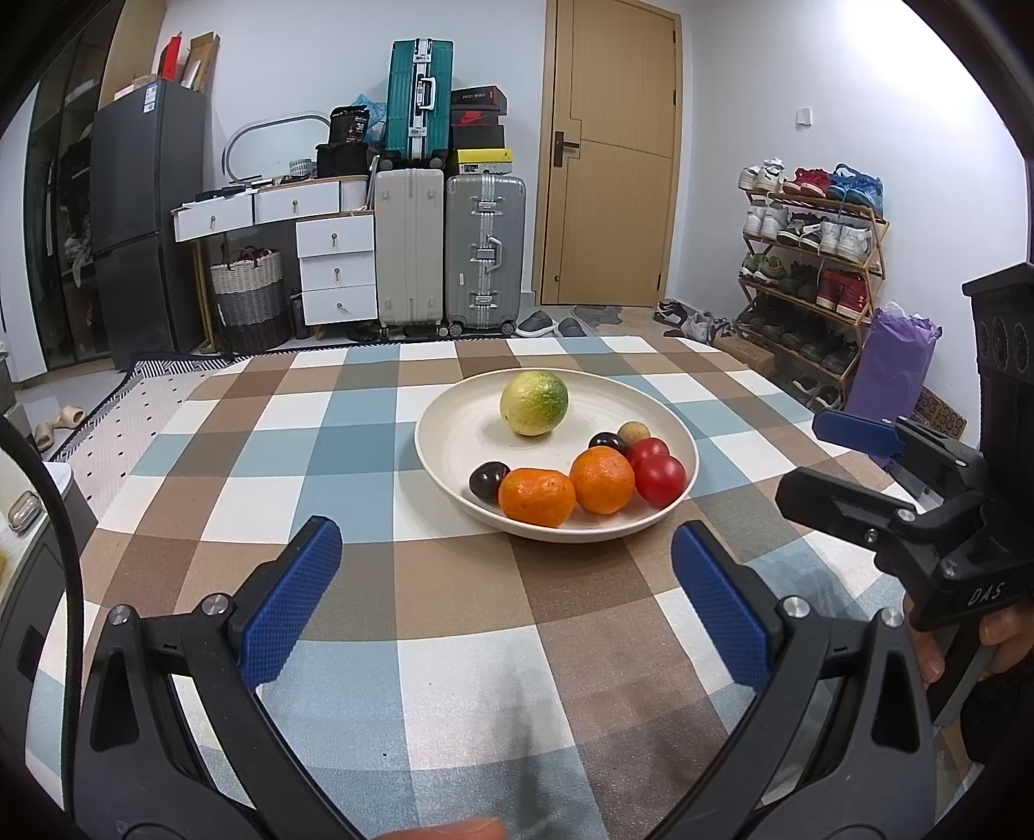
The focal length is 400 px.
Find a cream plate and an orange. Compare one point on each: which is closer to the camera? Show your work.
Cream plate: pixel (461, 433), depth ≈ 30.1 cm
Orange: pixel (536, 497), depth ≈ 19.9 cm
Depths: 19.9 < 30.1
Closer: orange
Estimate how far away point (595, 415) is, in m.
0.337
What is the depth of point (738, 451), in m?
0.303
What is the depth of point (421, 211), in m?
1.502
